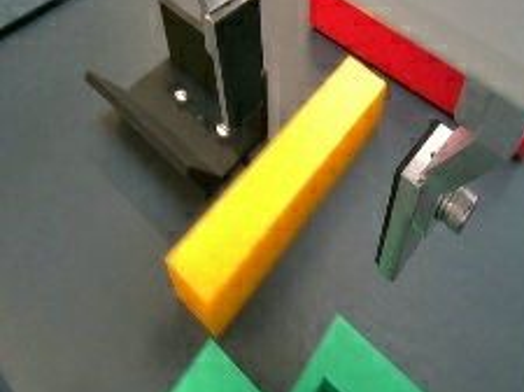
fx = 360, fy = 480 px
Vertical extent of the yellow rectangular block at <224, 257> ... 0.037 metres.
